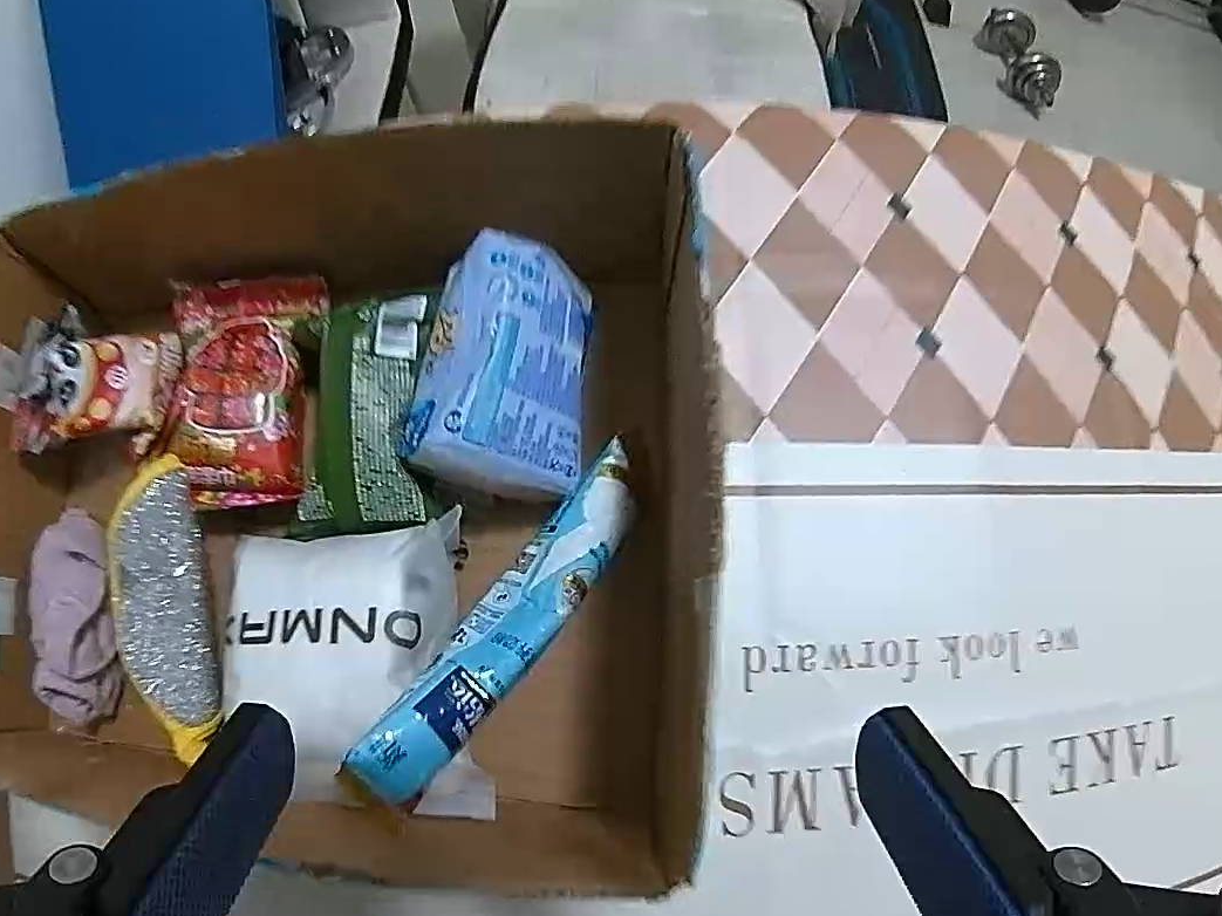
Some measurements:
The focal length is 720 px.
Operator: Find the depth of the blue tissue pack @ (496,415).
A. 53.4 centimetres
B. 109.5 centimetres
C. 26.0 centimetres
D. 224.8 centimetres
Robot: C. 26.0 centimetres
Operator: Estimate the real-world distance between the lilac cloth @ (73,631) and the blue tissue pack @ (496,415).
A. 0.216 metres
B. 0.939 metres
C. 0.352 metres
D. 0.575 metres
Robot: A. 0.216 metres
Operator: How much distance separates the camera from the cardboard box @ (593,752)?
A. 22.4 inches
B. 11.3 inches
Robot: B. 11.3 inches
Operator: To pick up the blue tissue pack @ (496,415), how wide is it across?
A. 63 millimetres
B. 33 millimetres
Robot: A. 63 millimetres
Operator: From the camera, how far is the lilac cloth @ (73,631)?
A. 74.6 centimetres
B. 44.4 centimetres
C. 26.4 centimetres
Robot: C. 26.4 centimetres
